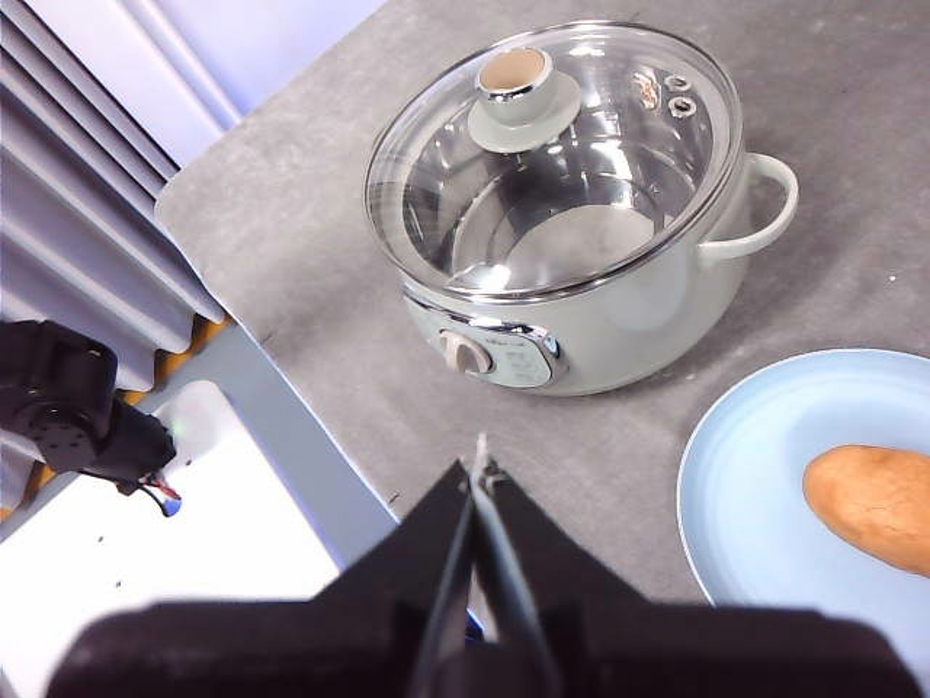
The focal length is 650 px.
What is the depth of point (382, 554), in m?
0.089
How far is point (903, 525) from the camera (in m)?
0.317
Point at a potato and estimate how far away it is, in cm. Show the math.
Position in the image: (866, 490)
Opposite edges: (866, 447), (866, 551)
Span in pixels = 551 - 447 = 104 px
True span ≈ 5.3 cm
Distance = focal length × true span / span in pixels = 650 × 5.3 / 104 = 33.1 cm
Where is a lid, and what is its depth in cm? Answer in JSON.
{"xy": [567, 151], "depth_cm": 50.8}
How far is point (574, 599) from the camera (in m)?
0.080
